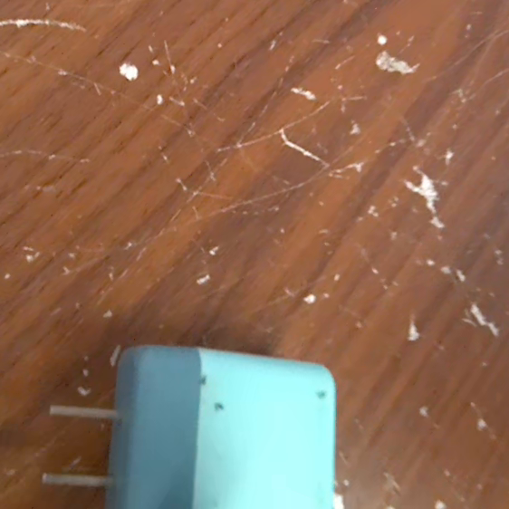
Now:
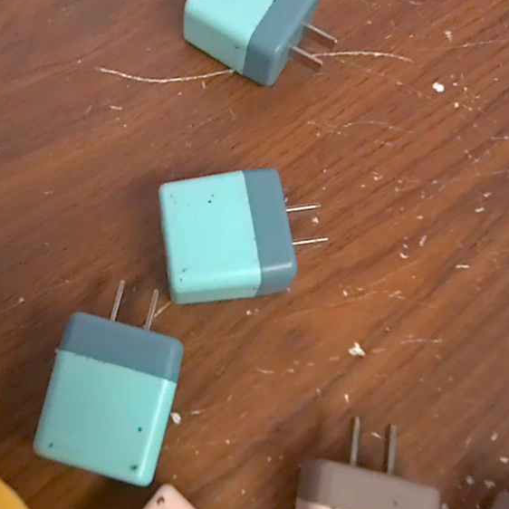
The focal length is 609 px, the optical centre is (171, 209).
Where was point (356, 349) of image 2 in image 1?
out of view
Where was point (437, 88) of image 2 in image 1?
[128, 73]
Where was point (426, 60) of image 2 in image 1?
[107, 24]
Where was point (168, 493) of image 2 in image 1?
out of view
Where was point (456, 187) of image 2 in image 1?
[165, 246]
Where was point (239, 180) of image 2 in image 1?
out of view
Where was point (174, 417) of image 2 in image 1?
out of view
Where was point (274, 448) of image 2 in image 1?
out of view
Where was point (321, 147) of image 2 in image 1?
out of view
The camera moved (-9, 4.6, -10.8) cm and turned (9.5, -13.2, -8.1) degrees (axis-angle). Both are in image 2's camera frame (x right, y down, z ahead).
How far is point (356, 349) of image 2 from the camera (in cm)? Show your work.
In image 1: out of view, so can't triangulate
Depth ≈ 23.1 cm
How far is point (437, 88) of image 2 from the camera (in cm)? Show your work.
In image 1: (128, 73)
Lens distortion: small, but non-square pixels can throw off triangulation
Depth ≈ 27.2 cm
